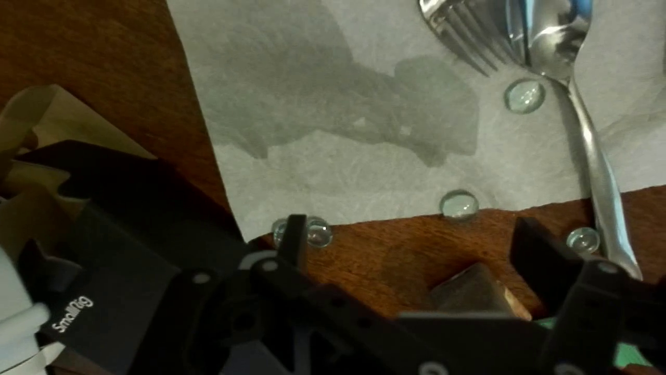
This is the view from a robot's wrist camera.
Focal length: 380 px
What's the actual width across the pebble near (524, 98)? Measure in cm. 2.1 cm
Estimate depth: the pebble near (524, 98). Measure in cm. It's 20.3 cm away.
